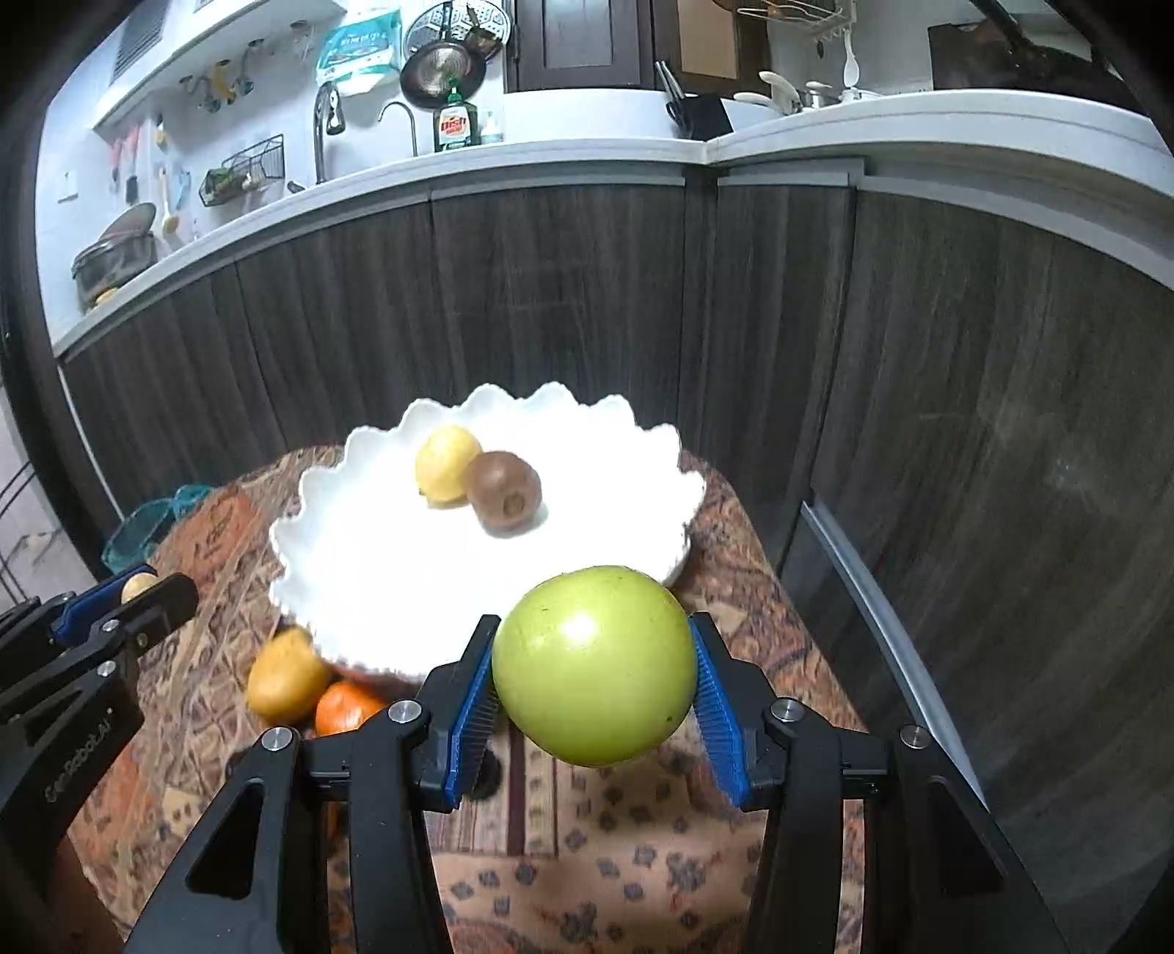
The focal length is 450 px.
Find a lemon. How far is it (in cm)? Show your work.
Pixel: (450, 445)
Opposite edges: (429, 502), (460, 427)
Size in pixels = sqrt((460 - 429)**2 + (502 - 427)**2) = 81 px
Physical size ~ 6.3 cm
Depth = focal length * physical size / size in pixels = 450 * 6.3 / 81 = 35.0 cm
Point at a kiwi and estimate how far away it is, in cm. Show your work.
Pixel: (503, 488)
Opposite edges: (483, 452), (523, 524)
Size in pixels = sqrt((523 - 483)**2 + (524 - 452)**2) = 82 px
Physical size ~ 5.9 cm
Depth = focal length * physical size / size in pixels = 450 * 5.9 / 82 = 32.4 cm
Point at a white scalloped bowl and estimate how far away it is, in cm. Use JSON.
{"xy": [389, 581], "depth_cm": 29.0}
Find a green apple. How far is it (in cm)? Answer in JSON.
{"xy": [593, 657], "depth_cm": 8.5}
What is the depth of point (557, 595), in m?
0.10
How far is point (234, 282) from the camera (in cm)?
55.5
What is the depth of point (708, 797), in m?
0.18
